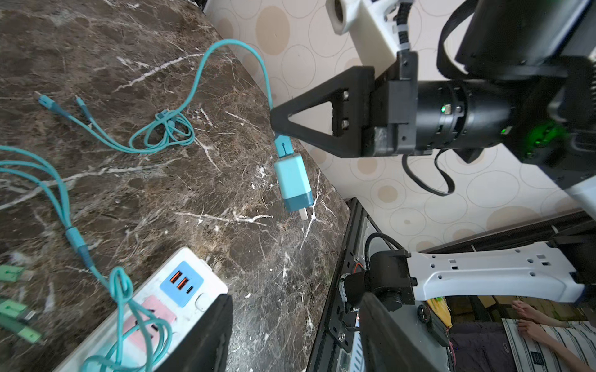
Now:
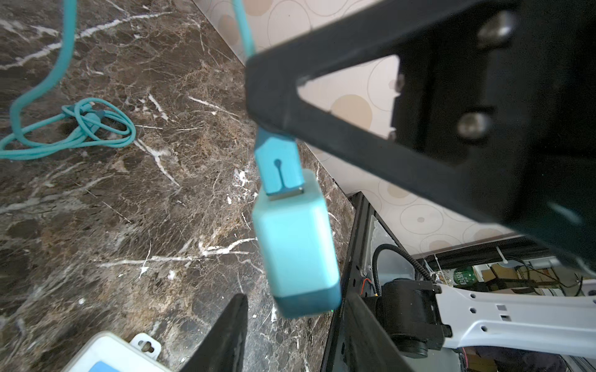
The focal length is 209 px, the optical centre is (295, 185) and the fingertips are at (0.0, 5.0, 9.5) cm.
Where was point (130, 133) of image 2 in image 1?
[191, 135]
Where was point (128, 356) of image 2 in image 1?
[198, 263]
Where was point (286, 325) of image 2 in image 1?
[294, 283]
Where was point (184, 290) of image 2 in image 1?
[224, 240]
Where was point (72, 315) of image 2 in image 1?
[161, 239]
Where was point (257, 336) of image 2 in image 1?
[273, 284]
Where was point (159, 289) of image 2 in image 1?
[209, 236]
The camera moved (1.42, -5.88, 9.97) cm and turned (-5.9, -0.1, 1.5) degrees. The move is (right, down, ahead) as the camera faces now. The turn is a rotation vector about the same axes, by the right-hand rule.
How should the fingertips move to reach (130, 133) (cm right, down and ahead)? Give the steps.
In image 1: (191, 135)
Lens distortion: small
Corrected for the turn = (191, 135) rotated by (5.9, 0.1, -1.5) degrees = (187, 115)
Parallax in x = 187 - 130 = 57 px
Pixels from centre = 187 - 295 = -108 px
Depth = (focal length * move right - pixels from centre * move ahead) / parallax = (209 * 1.42 - (-108) * 9.97) / 57 = (296.78 - (-1076.76)) / 57 = 1373.54 / 57 = 24.1 cm
Right of the camera: about -19.0 cm
Down from the camera: about -5.6 cm
Offset = (right, down, depth) - fingertips = (-19.0, -5.6, 24.1) - (0.0, 5.0, 9.5) = (-19.0, -10.6, 14.6) cm
Between the fingers? no
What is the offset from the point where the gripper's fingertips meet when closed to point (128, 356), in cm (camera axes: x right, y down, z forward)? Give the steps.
In image 1: (198, 263)
Lens distortion: small
Corrected for the turn = (198, 263) rotated by (5.9, 0.1, -1.5) degrees = (203, 242)
Parallax in y = 242 - 356 = -114 px
Pixels from centre = 242 - 185 = 57 px
Depth = (focal length * move down - pixels from centre * move ahead) / parallax = (209 * (-5.88) - 57 * 9.97) / (-114) = (-1228.92 - 568.29) / (-114) = -1797.21 / (-114) = 15.8 cm
Right of the camera: about -12.7 cm
Down from the camera: about 12.2 cm
Offset = (right, down, depth) - fingertips = (-12.7, 12.2, 15.8) - (0.0, 5.0, 9.5) = (-12.7, 7.2, 6.3) cm
Between the fingers? no
